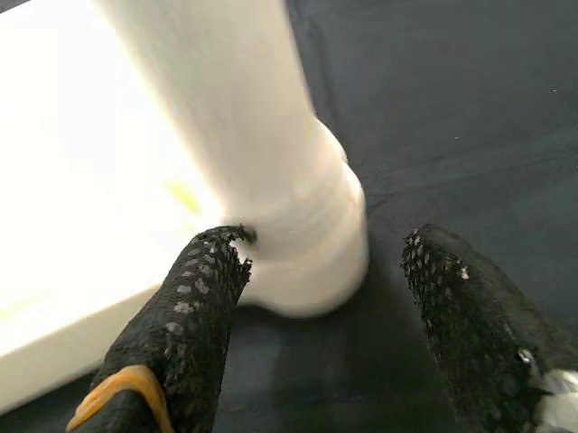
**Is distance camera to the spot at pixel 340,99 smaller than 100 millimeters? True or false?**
false

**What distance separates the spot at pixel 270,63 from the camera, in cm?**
7.5 centimeters

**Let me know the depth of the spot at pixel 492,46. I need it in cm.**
20.7 centimeters

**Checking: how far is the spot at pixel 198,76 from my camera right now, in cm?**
6.7 centimeters

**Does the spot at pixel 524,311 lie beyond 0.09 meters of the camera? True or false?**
false

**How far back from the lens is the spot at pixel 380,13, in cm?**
26.1 centimeters

